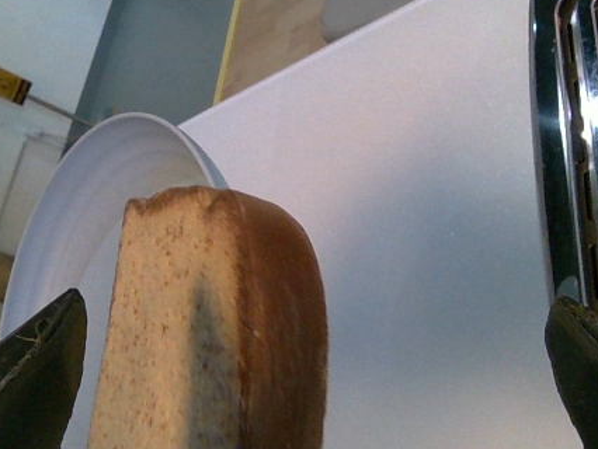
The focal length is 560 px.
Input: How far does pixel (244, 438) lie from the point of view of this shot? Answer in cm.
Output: 11.2 centimeters.
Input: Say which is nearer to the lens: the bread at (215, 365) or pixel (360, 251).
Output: The bread at (215, 365).
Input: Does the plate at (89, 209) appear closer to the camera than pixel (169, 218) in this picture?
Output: No.
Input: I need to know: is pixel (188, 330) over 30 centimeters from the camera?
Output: No.
